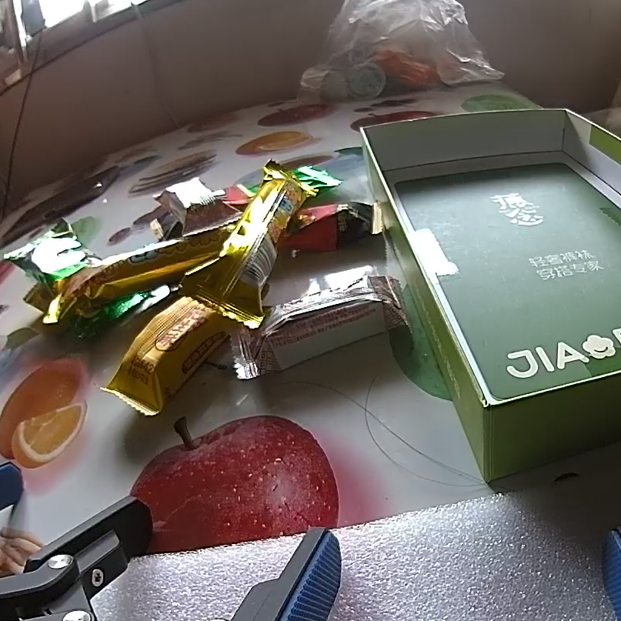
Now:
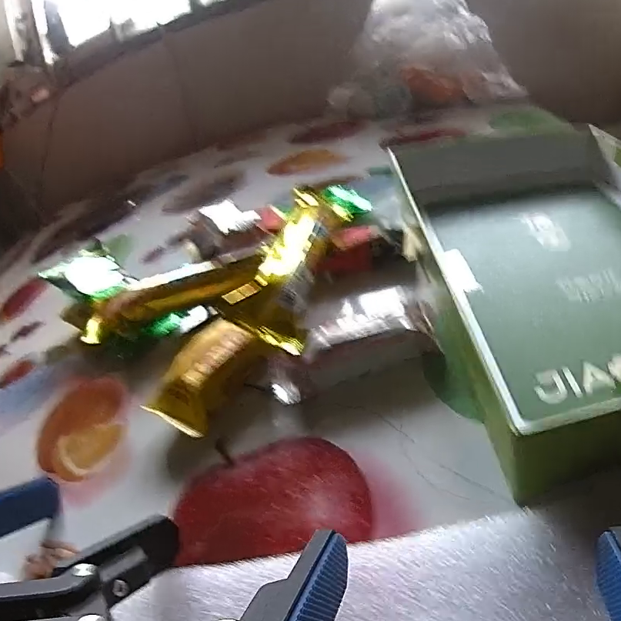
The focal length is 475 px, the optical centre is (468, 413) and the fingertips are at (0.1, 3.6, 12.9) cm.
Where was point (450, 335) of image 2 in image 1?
[418, 311]
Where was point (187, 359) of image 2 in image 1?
[147, 337]
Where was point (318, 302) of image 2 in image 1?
[284, 279]
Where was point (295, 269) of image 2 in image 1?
[258, 243]
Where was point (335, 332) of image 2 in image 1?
[299, 307]
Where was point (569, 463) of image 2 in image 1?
[542, 444]
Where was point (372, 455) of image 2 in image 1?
[336, 435]
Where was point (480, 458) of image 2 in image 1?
[448, 437]
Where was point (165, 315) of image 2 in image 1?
[128, 295]
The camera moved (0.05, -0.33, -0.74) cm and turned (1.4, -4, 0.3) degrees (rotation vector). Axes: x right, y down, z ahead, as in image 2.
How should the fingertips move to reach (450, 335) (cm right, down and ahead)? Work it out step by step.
In image 1: (418, 311)
Lens distortion: too large to triangulate
Depth by eye ≈ 18.5 cm
Right of the camera = (x − centre x) × depth ÷ focal length = (450 − 468) × 18.5 ÷ 475 = -0.7 cm
Down from the camera = (y − centre y) × depth ÷ focal length = (335 − 413) × 18.5 ÷ 475 = -3.0 cm
From the fingertips = (right, down, depth) − fingertips = (-0.7, -3.0, 18.5) − (0.1, 3.6, 12.9) = (-0.8, -6.6, 5.6) cm
Is that point where the fingertips would close? no
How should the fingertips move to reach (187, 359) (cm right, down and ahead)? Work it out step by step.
In image 1: (147, 337)
Lens distortion: too large to triangulate
Depth by eye ≈ 17.6 cm
Right of the camera ≈ -12.0 cm
Down from the camera ≈ -2.3 cm
From the fingertips = (right, down, depth) − fingertips = (-12.0, -2.3, 17.6) − (0.1, 3.6, 12.9) = (-12.1, -5.9, 4.7) cm
Is that point where the fingertips would close? no
